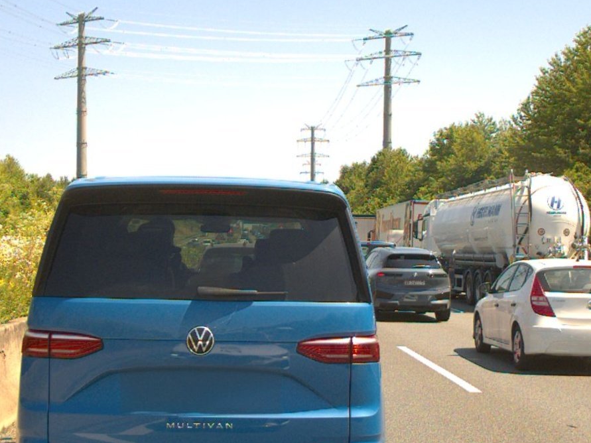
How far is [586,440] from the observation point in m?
8.96

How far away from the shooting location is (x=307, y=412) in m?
5.00

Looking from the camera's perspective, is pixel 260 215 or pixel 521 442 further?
pixel 521 442

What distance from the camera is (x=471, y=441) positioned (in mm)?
8940

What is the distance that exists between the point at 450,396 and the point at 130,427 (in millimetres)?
7238

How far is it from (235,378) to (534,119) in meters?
71.9

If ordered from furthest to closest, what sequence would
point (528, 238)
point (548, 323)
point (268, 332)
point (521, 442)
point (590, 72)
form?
point (590, 72) → point (528, 238) → point (548, 323) → point (521, 442) → point (268, 332)

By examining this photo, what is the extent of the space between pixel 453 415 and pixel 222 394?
567 cm

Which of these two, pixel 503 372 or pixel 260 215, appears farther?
pixel 503 372

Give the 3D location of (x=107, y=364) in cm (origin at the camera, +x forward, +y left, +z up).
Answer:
(490, 87, -63)

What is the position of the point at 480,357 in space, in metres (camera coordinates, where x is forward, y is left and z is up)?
(16.24, -2.79, -1.96)

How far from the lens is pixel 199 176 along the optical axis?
5.32 meters

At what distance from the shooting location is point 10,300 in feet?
32.9

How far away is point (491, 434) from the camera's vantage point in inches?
365

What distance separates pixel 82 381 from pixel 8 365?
16.4ft

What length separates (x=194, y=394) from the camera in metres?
4.93

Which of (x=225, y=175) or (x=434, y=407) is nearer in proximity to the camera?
(x=225, y=175)

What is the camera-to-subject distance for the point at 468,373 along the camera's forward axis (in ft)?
45.8

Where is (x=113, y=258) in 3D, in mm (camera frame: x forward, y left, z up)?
(5072, 867, -167)

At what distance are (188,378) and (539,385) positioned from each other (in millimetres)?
8624

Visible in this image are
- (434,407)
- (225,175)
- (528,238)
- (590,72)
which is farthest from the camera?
(590,72)

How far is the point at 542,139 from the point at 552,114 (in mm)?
3730

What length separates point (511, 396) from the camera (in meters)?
11.6
